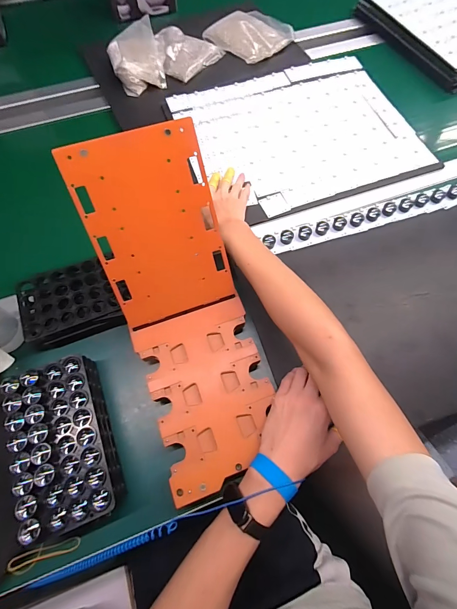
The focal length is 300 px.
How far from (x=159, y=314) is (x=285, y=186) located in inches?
13.81

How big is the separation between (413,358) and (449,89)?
0.65m

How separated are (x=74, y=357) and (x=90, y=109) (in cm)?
57.1

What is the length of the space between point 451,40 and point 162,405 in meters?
1.01

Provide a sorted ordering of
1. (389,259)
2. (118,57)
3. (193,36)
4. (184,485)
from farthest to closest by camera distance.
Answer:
1. (193,36)
2. (118,57)
3. (389,259)
4. (184,485)

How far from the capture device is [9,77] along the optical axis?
0.82 m

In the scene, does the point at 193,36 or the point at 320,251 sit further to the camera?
the point at 193,36

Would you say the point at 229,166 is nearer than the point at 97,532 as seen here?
No

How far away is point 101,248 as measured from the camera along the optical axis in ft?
1.25

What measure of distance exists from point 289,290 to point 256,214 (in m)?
0.23

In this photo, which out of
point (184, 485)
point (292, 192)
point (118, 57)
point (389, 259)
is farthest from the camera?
point (118, 57)

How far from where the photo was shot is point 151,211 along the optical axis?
38.4cm

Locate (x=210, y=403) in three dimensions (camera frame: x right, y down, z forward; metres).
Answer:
(-0.024, 0.133, 0.409)

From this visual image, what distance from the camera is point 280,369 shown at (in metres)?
0.46

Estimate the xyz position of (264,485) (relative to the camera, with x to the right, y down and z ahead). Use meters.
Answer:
(0.040, 0.200, 0.335)

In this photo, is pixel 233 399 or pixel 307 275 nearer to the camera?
pixel 233 399

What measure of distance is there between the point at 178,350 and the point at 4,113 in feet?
2.29

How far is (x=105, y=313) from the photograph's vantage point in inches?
17.84

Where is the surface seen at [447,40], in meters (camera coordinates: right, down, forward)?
(0.510, -0.613, 0.708)

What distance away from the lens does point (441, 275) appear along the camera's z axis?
495 mm

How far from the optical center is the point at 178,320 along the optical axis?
0.45 meters

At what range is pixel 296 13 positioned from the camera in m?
2.11

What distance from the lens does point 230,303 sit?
46.1 cm
